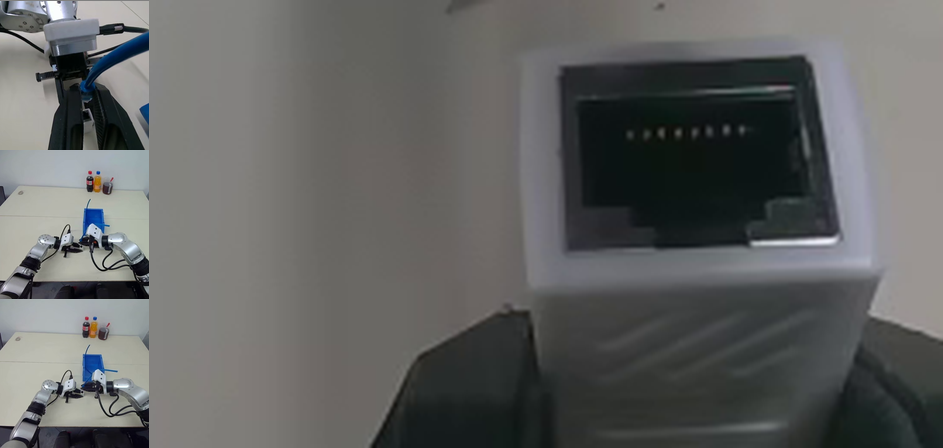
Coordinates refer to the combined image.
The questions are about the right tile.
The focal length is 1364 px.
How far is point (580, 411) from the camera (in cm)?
8.9
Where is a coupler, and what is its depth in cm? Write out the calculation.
Location: (697, 266)
Opposite edges: (528, 283), (879, 267)
Size in the image = sqrt((879 - 528)^2 + (283 - 267)^2) = 351 px
Real size: about 2.0 cm
Depth = focal length * real size / size in the image = 1364 * 2.0 / 351 = 7.8 cm
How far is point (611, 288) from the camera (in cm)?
7.9
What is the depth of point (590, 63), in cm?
8.5
